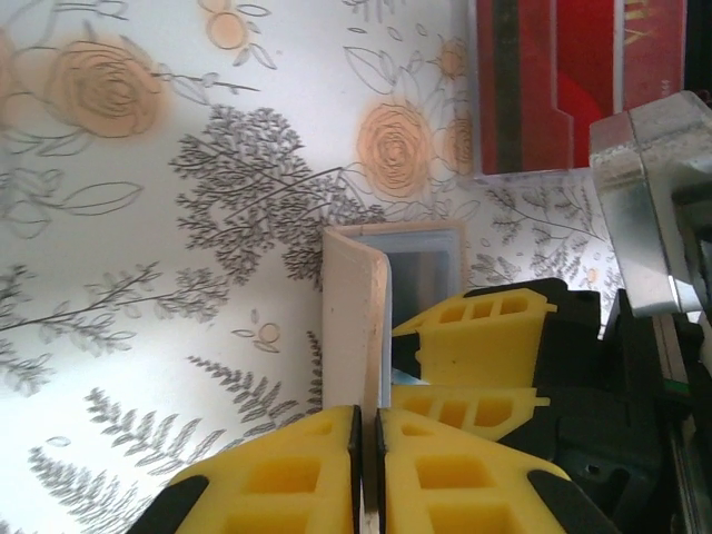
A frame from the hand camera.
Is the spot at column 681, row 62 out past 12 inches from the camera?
No

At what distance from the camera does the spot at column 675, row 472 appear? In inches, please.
~3.8 inches

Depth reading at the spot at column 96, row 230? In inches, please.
~4.9 inches

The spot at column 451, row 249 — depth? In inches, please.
~7.8 inches

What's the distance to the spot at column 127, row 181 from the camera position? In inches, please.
~5.0 inches

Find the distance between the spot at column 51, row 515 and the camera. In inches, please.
~4.8 inches

